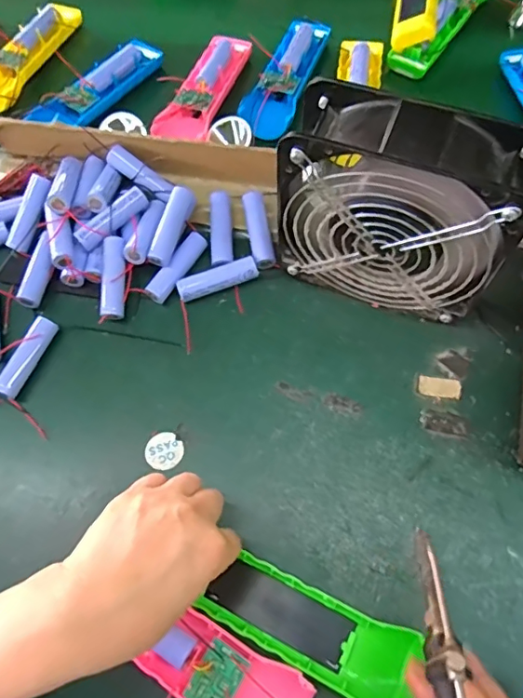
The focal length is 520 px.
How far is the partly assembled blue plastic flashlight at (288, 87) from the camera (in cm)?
51.2
